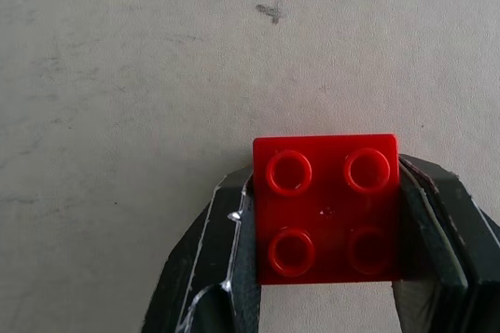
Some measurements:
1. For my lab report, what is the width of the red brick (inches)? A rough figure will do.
1 inch
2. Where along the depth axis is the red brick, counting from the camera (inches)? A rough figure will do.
3 inches
